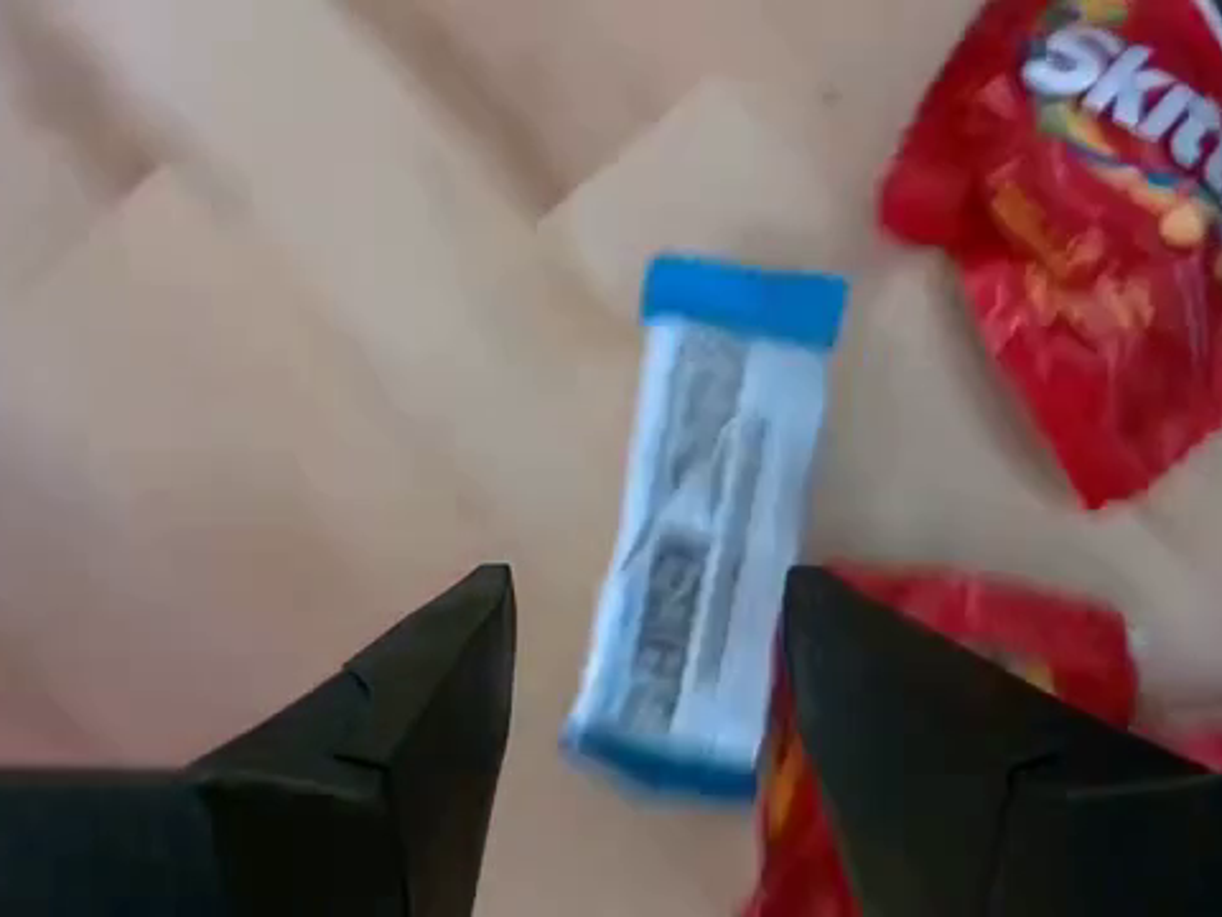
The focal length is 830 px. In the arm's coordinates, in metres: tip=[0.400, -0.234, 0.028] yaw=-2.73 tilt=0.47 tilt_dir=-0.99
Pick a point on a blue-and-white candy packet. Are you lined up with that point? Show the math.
Blue-and-white candy packet: at (706, 546)
Going straight down, the gripper lands at: (659, 599)
Offset right in the picture ≈ 0.007 m
Offset up in the picture ≈ 0.009 m
Picture right, in the arm's axes = (cos(yaw), sin(yaw)) = (cos(-2.73), sin(-2.73)) = (-0.916, -0.400)
Picture up, in the arm's axes = (-sin(yaw), cos(yaw)) = (0.400, -0.916)
Move = offset right * picture right + offset up * picture up = 0.007 * (-0.916, -0.400) + 0.009 * (0.400, -0.916) = (-0.003, -0.011) m
New position = tip + move = (0.400, -0.234) + (-0.003, -0.011) = (0.397, -0.245) m
Distance to move = sqrt((-0.003)^2 + (-0.011)^2) = 0.011 m
Lined up (within 0.02 m)? 0.011 < 0.02, so yes
